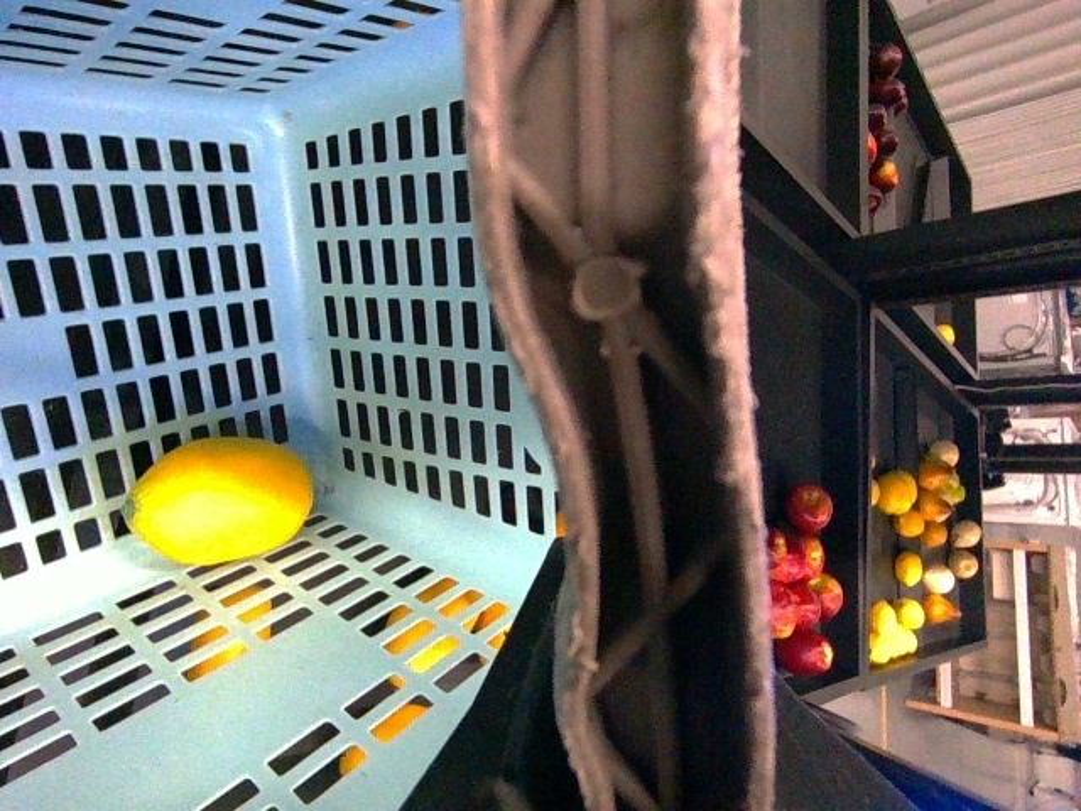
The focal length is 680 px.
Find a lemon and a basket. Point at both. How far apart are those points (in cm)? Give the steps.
Lemon: pixel (222, 497), depth: about 28.1 cm
Basket: pixel (424, 288), depth: about 28.4 cm
Gap across the image: about 12.2 cm
Depth gap = 28.4 - 28.1 = 0.3 cm
Total distance = sqrt(gap across the image^2 + depth gap^2) = sqrt(12.2^2 + 0.3^2) = 12.2 cm
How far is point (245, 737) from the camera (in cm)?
22.3
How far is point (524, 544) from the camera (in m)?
0.289
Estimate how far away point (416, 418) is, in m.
0.311
